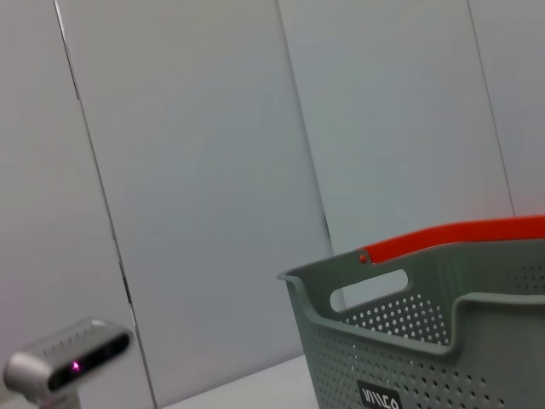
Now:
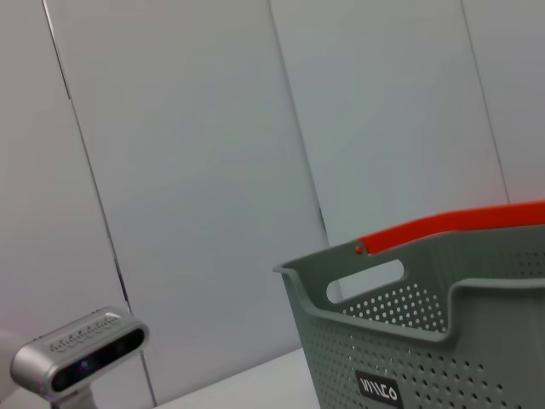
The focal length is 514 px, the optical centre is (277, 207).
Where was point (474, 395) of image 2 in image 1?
[476, 408]
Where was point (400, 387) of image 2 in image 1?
[402, 398]
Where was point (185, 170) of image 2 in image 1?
[191, 175]
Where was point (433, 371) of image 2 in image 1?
[435, 383]
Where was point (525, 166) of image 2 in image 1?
[532, 179]
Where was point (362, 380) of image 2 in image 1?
[364, 390]
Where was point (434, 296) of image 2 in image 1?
[438, 307]
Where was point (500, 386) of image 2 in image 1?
[501, 400]
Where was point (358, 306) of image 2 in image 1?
[362, 315]
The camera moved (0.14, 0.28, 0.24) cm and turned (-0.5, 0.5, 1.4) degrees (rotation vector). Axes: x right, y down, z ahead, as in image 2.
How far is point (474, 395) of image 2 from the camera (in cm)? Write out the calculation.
Same point in image 1: (476, 408)
Lens distortion: small
With the camera's turn undone = (476, 408) rotated by (0.5, -0.5, -1.4) degrees = (475, 397)
Parallax in y = 397 - 395 = 2 px, too small to triangulate
Depth: about 31.6 cm
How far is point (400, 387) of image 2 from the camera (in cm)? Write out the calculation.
Same point in image 1: (402, 398)
Lens distortion: small
With the camera's turn undone = (402, 398) rotated by (0.5, -0.5, -1.4) degrees = (401, 389)
Parallax in y = 389 - 387 = 2 px, too small to triangulate
Depth: about 37.5 cm
